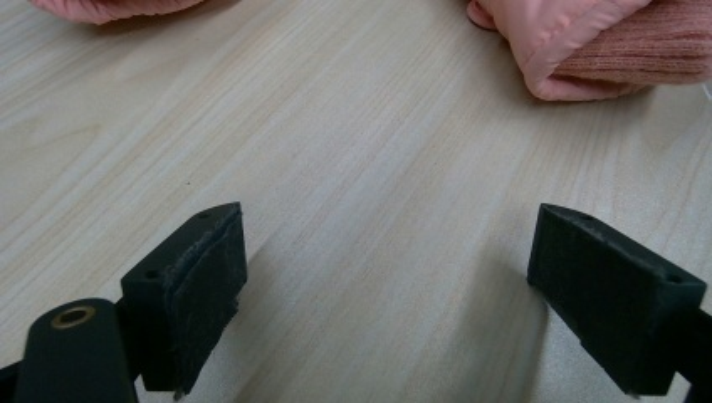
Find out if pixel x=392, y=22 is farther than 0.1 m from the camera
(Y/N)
Y.
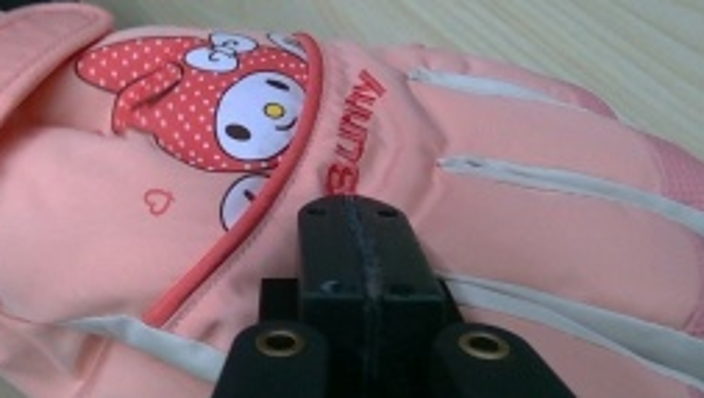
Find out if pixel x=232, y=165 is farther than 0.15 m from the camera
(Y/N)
N.
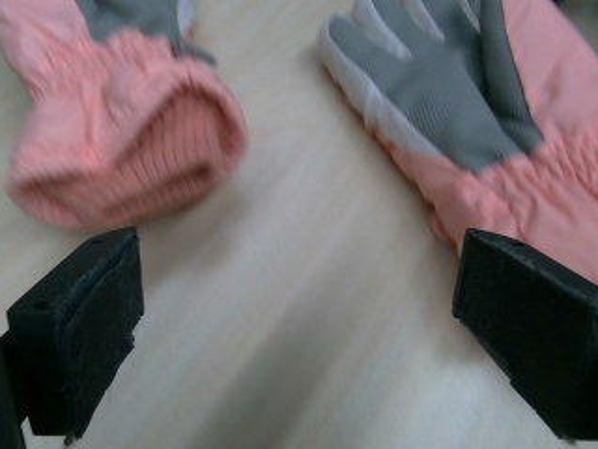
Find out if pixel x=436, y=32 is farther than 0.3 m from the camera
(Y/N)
N.
